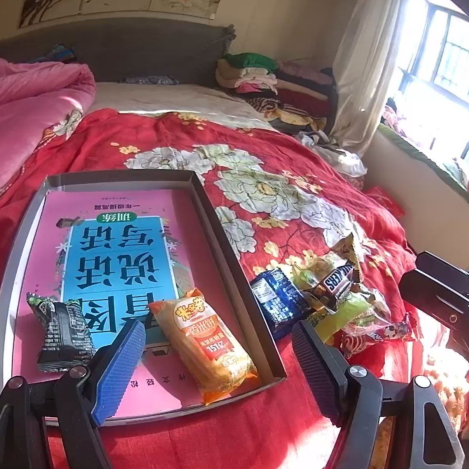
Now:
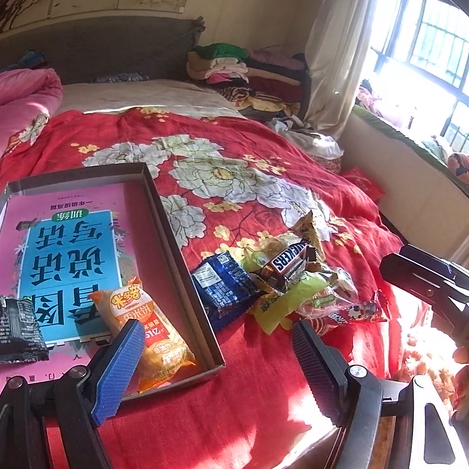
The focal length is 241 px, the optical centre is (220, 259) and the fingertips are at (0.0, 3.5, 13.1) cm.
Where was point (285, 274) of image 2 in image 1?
[336, 294]
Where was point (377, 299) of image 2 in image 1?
[409, 320]
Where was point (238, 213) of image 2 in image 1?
[285, 231]
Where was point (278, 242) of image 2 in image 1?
[325, 262]
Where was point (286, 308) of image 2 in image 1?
[334, 326]
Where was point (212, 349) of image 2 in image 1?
[271, 363]
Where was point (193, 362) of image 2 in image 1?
[255, 375]
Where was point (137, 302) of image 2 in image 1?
[202, 315]
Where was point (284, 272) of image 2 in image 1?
[335, 292]
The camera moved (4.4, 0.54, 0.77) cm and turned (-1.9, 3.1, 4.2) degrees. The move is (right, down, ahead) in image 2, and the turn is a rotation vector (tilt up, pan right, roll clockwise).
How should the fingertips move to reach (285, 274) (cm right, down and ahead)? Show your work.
Match in image 1: (336, 294)
Lens distortion: too large to triangulate
Estimated depth ≈ 21.2 cm
Right of the camera ≈ 5.9 cm
Down from the camera ≈ 1.3 cm
Offset = (right, down, depth) - fingertips = (5.9, 1.3, 21.2) - (0.0, 3.5, 13.1) = (5.9, -2.2, 8.1) cm
Between the fingers? no
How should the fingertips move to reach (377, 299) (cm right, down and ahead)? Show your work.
Match in image 1: (409, 320)
Lens distortion: too large to triangulate
Estimated depth ≈ 21.9 cm
Right of the camera ≈ 17.1 cm
Down from the camera ≈ 4.4 cm
Offset = (right, down, depth) - fingertips = (17.1, 4.4, 21.9) - (0.0, 3.5, 13.1) = (17.1, 0.9, 8.8) cm
Between the fingers? no
